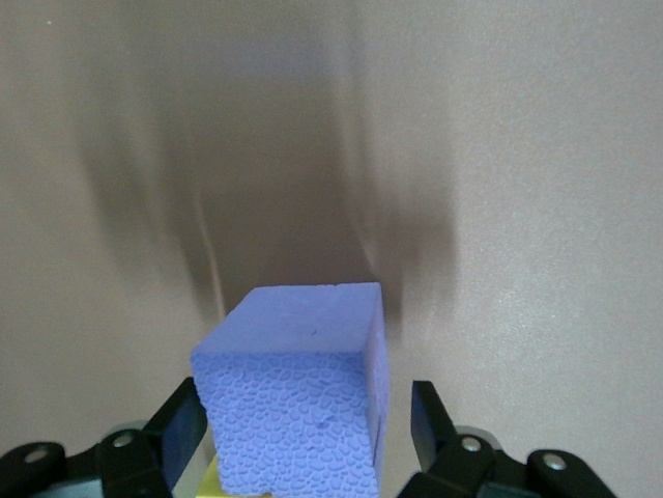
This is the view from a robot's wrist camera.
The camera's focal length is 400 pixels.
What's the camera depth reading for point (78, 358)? I'd say 21.2 cm.
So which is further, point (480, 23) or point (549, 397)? Point (549, 397) sits farther back.
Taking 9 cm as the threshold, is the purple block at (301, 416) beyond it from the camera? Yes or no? Yes
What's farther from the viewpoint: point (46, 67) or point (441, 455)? Probably point (46, 67).
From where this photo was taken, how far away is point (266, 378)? 12.4 cm or so.
